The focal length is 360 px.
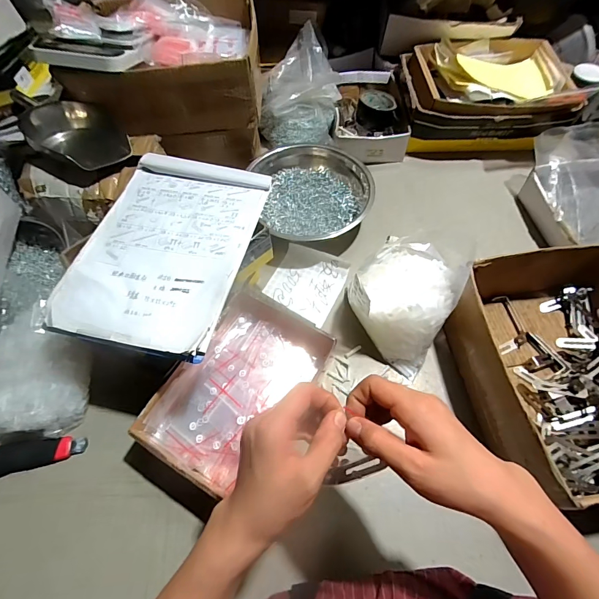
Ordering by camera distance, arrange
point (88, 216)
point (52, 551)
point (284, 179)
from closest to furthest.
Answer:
point (52, 551)
point (88, 216)
point (284, 179)

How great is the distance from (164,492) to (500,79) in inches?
43.41

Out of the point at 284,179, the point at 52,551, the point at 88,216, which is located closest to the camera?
the point at 52,551

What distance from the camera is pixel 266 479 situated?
0.264m

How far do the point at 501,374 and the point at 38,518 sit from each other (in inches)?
24.94

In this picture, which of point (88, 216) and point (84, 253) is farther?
point (88, 216)

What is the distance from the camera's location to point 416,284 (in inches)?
21.30

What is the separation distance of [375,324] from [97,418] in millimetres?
433

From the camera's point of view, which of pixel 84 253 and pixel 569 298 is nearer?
pixel 84 253

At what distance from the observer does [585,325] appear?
1.881 feet

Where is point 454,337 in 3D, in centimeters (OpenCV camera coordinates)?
(24.1, 6.0, 55.4)

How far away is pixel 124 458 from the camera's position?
502 mm

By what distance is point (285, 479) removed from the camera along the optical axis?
0.860 feet

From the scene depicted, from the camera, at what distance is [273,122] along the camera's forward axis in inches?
31.27

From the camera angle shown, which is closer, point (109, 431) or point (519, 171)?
point (109, 431)

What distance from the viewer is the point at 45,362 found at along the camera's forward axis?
50.4cm

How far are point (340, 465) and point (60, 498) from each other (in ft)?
1.385

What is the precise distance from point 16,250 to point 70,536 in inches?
18.86

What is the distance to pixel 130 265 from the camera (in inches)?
18.92

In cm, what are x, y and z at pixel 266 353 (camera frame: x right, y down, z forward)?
(-5.0, 8.0, 53.4)

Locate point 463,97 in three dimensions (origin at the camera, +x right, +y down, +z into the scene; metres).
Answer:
(0.346, -0.428, 0.751)

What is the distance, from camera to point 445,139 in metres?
0.771

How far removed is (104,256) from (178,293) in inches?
4.97
